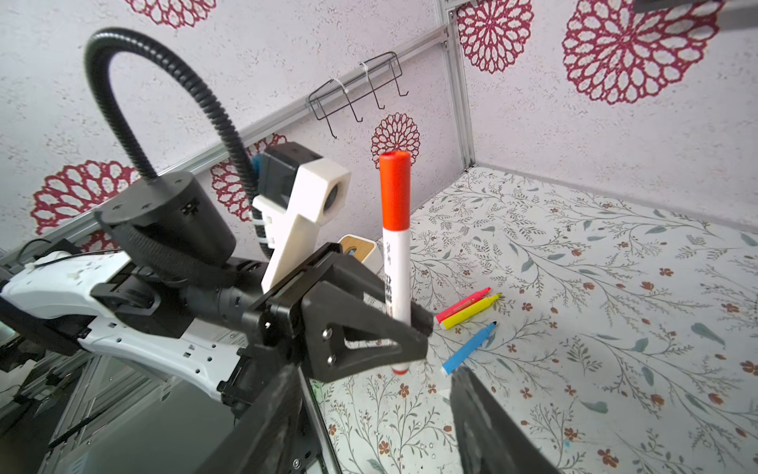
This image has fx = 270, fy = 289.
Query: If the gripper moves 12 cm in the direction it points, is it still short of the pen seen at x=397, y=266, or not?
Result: no
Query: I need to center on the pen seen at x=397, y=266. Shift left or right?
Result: right
